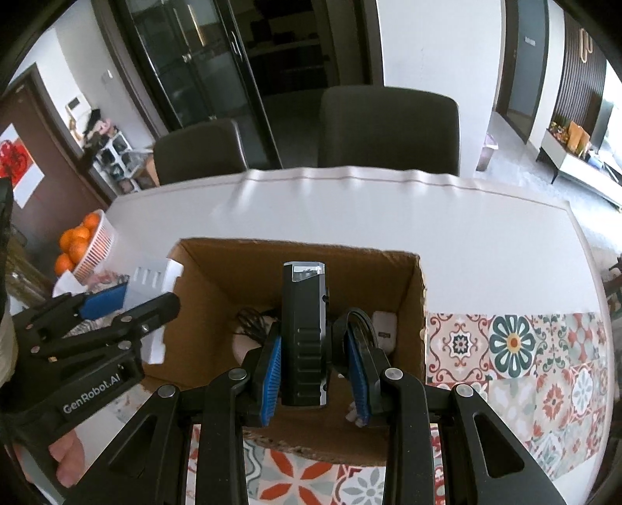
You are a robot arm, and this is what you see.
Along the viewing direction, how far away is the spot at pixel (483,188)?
38.5cm from the camera.
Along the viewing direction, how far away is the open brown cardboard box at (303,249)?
19.1cm from the camera.
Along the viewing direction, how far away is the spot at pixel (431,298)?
30.0cm from the camera.
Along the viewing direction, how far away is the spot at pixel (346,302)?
25.3cm from the camera.
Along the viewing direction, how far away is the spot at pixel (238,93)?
115.0cm from the camera.
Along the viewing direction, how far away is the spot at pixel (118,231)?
53.5cm from the camera.
